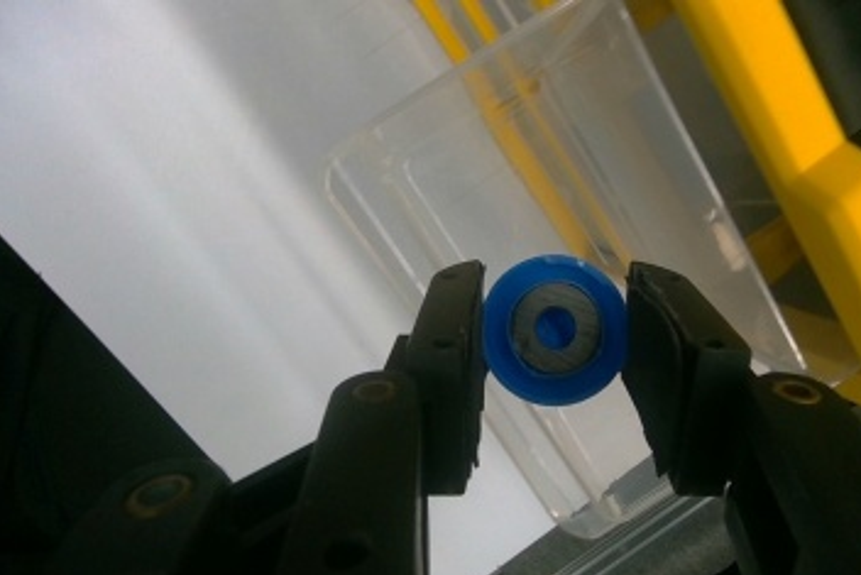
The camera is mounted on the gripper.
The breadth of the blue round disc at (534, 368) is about 2.4 cm.
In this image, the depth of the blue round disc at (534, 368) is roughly 9.0 cm.
